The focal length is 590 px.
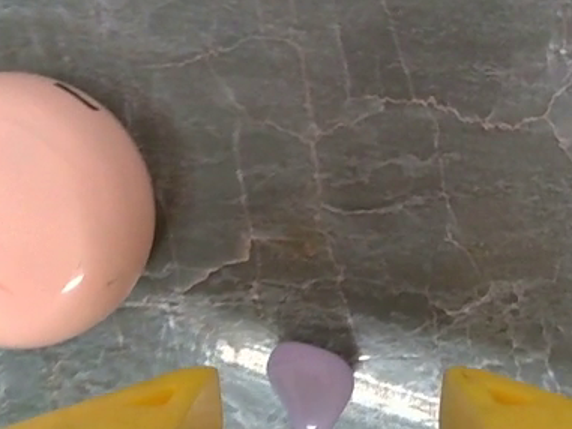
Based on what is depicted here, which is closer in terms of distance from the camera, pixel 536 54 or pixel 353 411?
pixel 536 54

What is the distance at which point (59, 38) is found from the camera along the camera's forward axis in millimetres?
112

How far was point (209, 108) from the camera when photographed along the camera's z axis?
10.8cm

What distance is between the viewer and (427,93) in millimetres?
99

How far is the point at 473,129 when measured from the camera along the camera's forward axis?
9.9cm

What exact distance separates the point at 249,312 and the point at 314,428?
25 mm

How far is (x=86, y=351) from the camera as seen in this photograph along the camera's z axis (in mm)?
128

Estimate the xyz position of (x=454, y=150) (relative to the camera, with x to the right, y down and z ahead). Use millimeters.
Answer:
(29, -11, 100)

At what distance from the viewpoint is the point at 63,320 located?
106 mm

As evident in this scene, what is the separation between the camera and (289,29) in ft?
0.333

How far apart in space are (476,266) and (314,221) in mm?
31

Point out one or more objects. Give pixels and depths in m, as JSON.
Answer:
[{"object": "pink disc", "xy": [14, 207], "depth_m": 0.100}]

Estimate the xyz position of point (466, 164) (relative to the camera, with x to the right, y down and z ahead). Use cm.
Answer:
(3.2, -0.9, 10.0)

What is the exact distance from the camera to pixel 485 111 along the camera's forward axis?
3.83 inches

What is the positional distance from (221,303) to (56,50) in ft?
0.190
